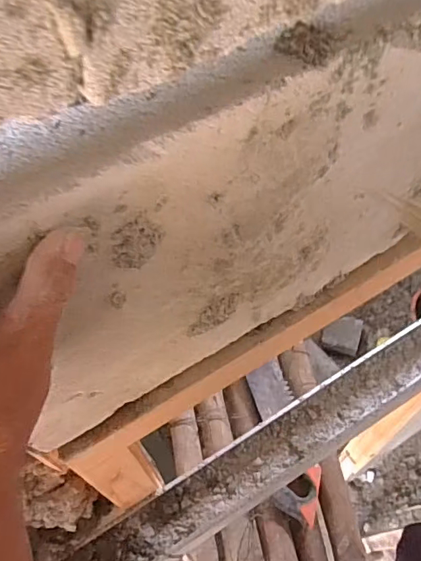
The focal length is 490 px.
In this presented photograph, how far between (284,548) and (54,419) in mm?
549

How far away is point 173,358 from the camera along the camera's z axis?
352 mm

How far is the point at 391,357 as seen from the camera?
0.641 metres

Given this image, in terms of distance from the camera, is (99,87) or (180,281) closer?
(99,87)

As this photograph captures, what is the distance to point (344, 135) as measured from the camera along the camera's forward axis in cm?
29.5

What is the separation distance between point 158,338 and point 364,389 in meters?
0.388

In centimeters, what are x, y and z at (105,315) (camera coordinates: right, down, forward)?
(-6.0, 2.1, 28.1)

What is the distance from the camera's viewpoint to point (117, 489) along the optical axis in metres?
0.457

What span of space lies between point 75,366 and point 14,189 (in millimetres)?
120

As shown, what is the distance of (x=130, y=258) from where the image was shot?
260mm

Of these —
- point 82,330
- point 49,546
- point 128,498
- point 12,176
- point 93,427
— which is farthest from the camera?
point 49,546

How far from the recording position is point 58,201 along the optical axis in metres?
0.217

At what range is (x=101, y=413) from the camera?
0.346 meters

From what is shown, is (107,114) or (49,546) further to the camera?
(49,546)

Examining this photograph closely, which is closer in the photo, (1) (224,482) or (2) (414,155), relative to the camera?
(2) (414,155)

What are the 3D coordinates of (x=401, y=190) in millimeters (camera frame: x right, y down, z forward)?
(140, -63, 372)

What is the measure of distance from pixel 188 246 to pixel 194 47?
0.109 m

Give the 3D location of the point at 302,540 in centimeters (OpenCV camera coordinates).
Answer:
(14.4, 41.1, 71.9)

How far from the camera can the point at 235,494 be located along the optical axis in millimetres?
553

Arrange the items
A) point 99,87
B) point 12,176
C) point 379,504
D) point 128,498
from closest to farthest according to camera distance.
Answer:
point 99,87
point 12,176
point 128,498
point 379,504

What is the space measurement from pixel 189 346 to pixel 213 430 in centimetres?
50.8

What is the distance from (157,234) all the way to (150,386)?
14.3cm

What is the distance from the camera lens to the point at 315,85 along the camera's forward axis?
0.257 metres
